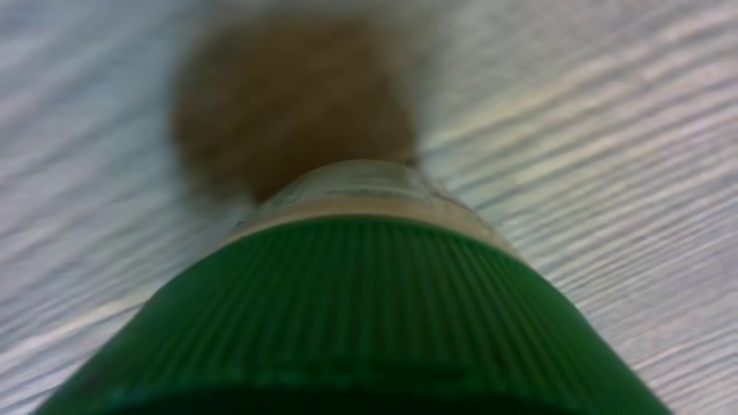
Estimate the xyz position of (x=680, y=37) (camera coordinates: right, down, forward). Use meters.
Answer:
(0.099, -0.053, 0.116)

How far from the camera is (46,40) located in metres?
0.089

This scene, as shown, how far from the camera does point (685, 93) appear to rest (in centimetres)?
12.5

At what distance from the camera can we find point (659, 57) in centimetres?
11.7

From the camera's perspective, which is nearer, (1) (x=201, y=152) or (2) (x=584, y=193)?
(1) (x=201, y=152)

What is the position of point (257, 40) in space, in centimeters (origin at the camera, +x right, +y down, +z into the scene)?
(-2.8, -4.3, 9.7)

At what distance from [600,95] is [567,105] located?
0.011m

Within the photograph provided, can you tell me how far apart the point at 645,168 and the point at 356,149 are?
0.107 m

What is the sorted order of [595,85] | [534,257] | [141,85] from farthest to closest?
[534,257] → [595,85] → [141,85]

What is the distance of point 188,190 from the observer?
0.111 m

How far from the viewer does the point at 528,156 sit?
0.125 meters

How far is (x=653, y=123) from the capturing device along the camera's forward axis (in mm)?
128

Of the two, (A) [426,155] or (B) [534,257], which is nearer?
(A) [426,155]

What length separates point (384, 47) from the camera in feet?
0.337

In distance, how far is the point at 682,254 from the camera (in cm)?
15.9

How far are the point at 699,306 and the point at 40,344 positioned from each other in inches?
10.79

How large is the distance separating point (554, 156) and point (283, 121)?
9.0 cm

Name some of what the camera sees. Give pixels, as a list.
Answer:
- bottle [359,301]
